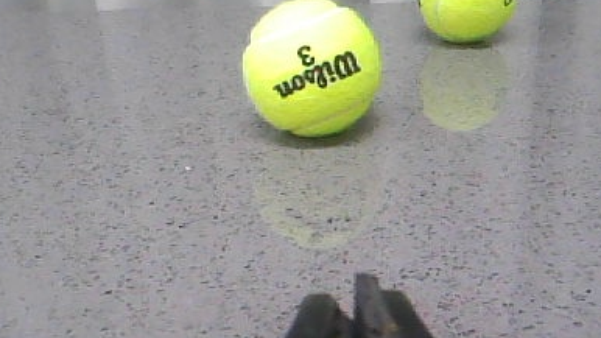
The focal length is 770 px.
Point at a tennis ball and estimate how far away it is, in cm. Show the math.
Location: (312, 55)
Endpoints: (243, 66), (380, 66)
Size in the image = 380 - 243 = 137 px
Actual size ≈ 6.5 cm
Depth = focal length · actual size / size in the image = 770 · 6.5 / 137 = 36.5 cm
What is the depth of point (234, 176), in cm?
34.8
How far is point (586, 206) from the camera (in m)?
0.313
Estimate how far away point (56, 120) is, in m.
0.421
